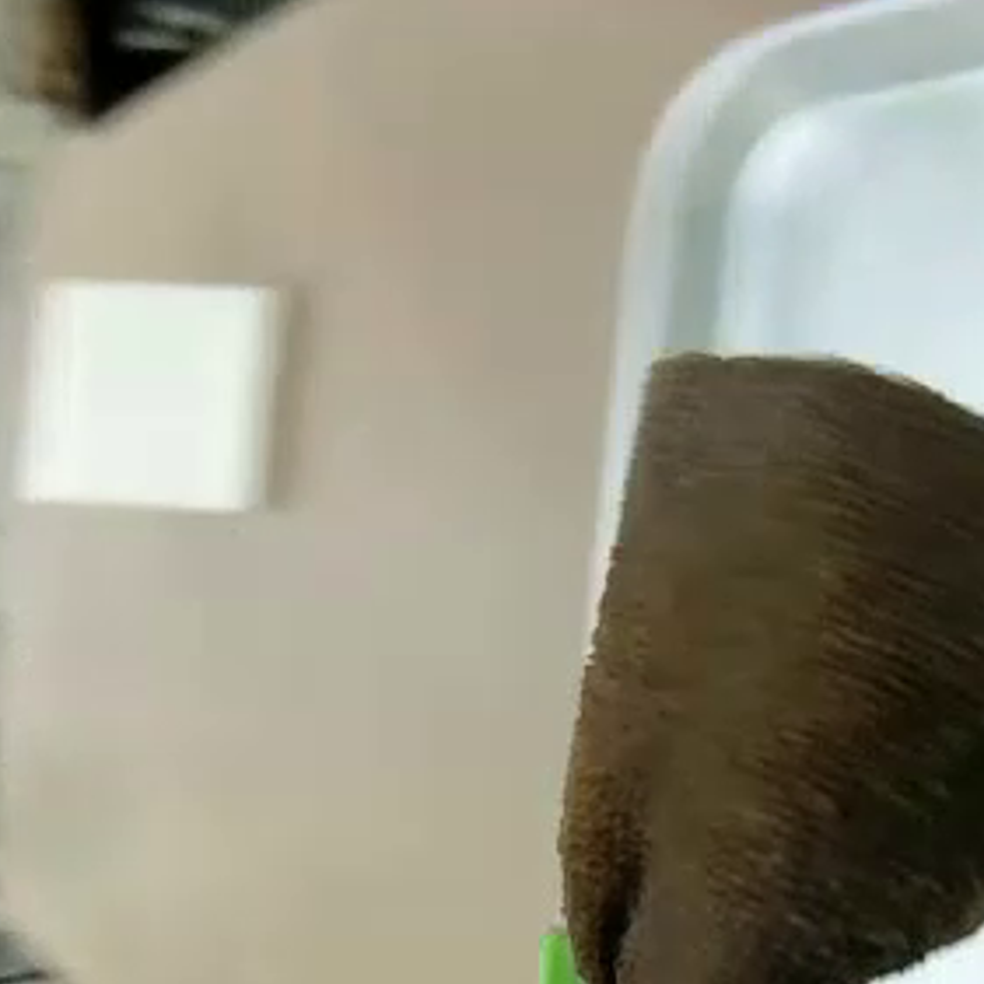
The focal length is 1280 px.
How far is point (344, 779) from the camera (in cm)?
53.4
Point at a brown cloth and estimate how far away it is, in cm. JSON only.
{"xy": [901, 653], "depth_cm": 11.0}
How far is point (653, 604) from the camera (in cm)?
12.6
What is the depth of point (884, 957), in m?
0.110
